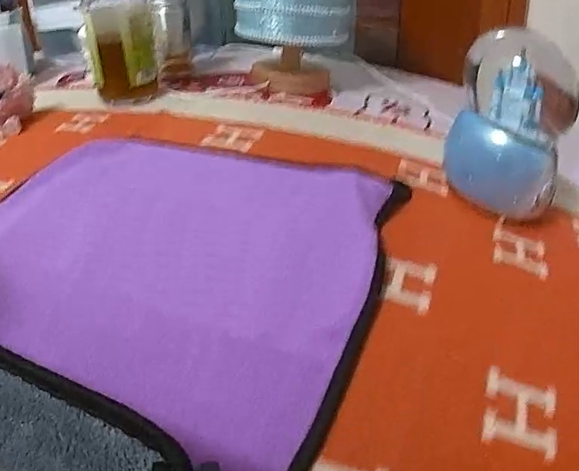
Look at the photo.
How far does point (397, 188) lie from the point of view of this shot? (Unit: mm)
364 mm
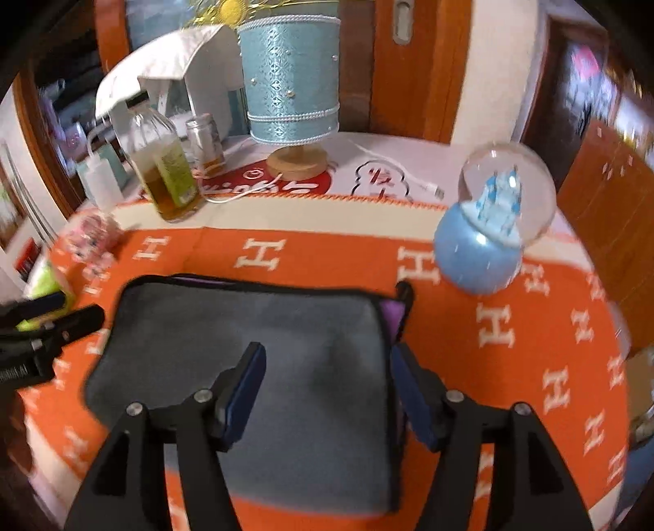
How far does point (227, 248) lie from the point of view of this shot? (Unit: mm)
280 mm
